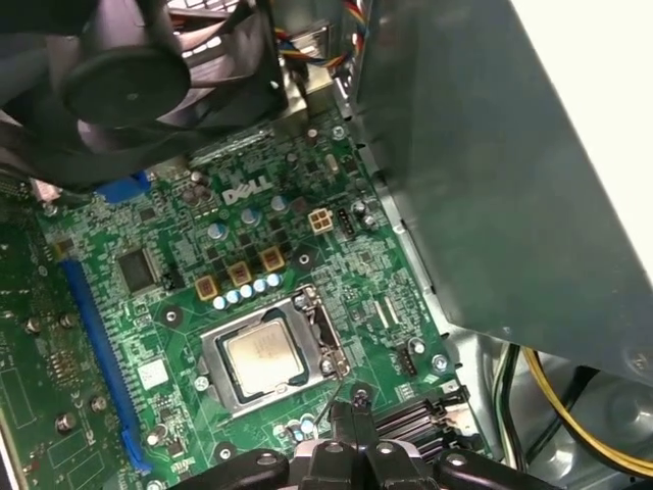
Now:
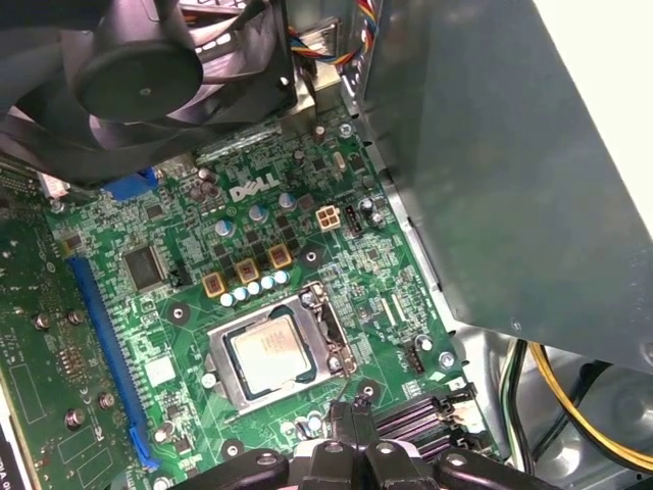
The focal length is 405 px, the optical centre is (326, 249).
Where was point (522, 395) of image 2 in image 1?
[516, 398]
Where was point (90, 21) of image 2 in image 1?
[74, 27]
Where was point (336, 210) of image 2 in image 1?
[328, 213]
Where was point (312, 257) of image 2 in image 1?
[305, 260]
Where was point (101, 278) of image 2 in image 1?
[94, 281]
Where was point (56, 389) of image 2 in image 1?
[47, 393]
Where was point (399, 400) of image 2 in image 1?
[392, 403]
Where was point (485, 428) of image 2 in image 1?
[477, 430]
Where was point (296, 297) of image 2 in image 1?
[289, 300]
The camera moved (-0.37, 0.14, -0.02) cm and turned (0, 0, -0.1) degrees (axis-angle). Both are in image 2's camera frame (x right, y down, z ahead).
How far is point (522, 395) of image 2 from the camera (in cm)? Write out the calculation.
Match in image 1: (516, 398)
Lens distortion: small
Corrected for the turn = (516, 398) rotated by (0, 0, 0.1) degrees = (516, 398)
Parallax in x = 516 - 522 = -6 px, too small to triangulate
Depth by eye: about 21.8 cm
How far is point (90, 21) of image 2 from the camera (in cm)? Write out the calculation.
Match in image 1: (74, 27)
Lens distortion: small
Corrected for the turn = (74, 27) rotated by (0, 0, 0.1) degrees = (74, 27)
Parallax in x = 74 - 90 = -16 px
Pixels from centre = 74 - 326 = -252 px
Depth = (focal length * move right - pixels from centre * move ahead) / parallax = (405 * (-0.37) - (-252) * (-0.02)) / (-16) = (-149.85 - 5.04) / (-16) = -154.89 / (-16) = 9.7 cm
